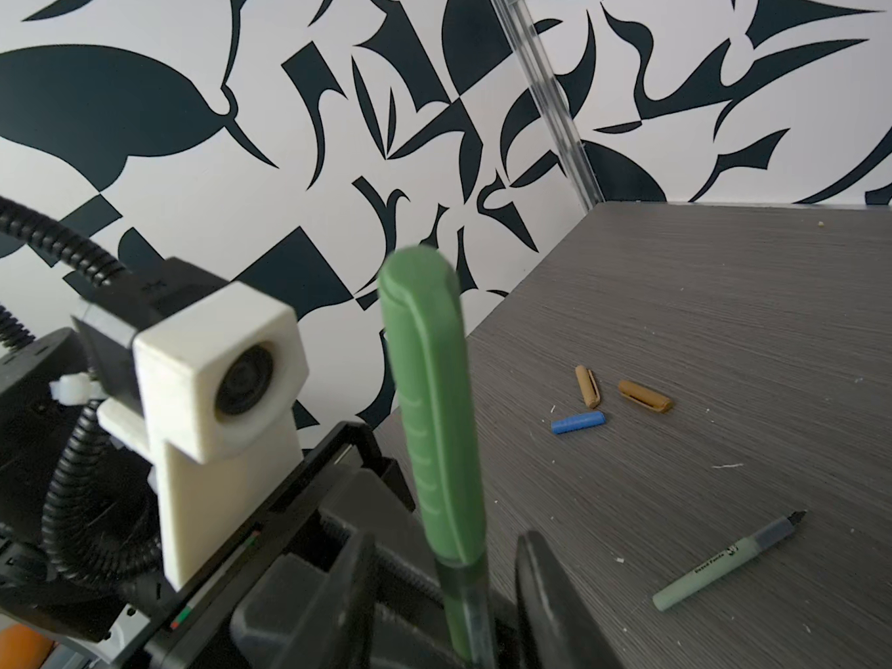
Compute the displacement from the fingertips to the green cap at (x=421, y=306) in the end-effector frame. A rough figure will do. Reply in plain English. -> 0 inches left, 2 inches up and 0 inches back from the fingertips.
